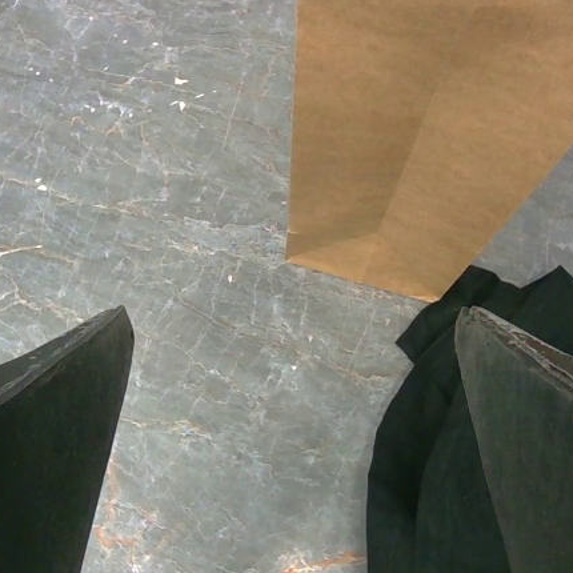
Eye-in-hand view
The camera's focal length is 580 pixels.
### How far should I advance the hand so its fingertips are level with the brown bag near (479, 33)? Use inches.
Roughly 4.2 inches.

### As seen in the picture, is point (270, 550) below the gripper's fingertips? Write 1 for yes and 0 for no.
1.

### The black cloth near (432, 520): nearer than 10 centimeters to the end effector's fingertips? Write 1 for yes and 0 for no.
0

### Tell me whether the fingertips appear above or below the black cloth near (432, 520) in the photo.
Above.

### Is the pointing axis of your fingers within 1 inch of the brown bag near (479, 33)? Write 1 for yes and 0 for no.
0

